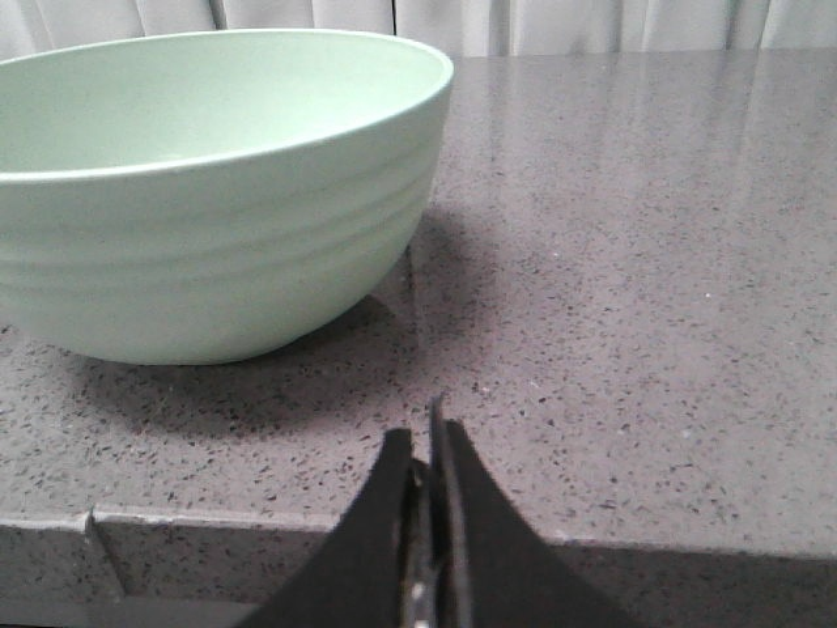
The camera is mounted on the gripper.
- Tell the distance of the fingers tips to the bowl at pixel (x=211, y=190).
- The fingertips are 9.1 cm from the bowl at pixel (x=211, y=190).
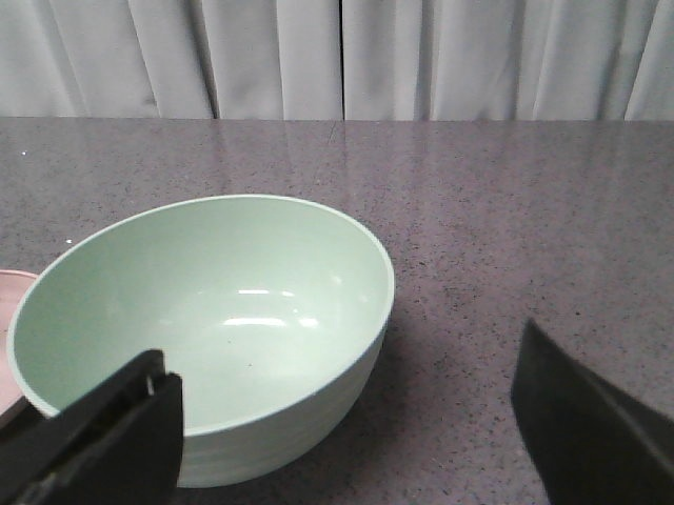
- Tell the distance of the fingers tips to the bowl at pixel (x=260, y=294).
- The fingertips are 26.8 cm from the bowl at pixel (x=260, y=294).
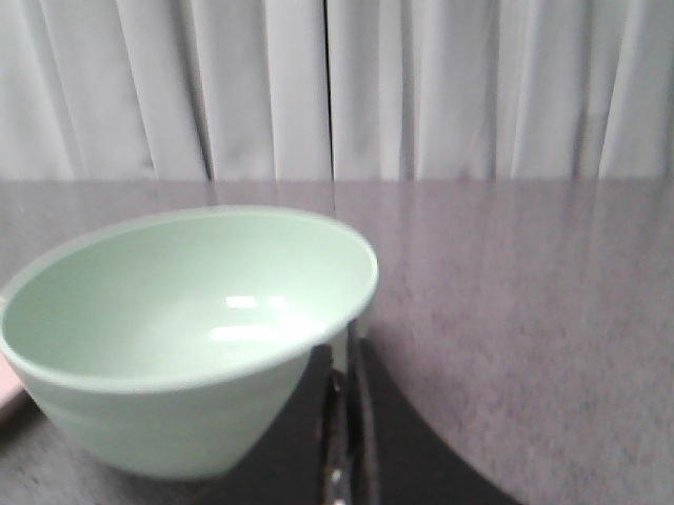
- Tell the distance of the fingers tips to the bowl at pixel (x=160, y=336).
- The fingertips are 27.4 cm from the bowl at pixel (x=160, y=336).
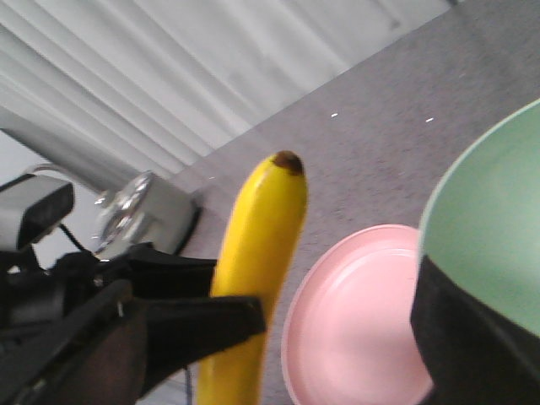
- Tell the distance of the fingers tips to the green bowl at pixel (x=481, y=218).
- The fingertips are 23.3 cm from the green bowl at pixel (x=481, y=218).
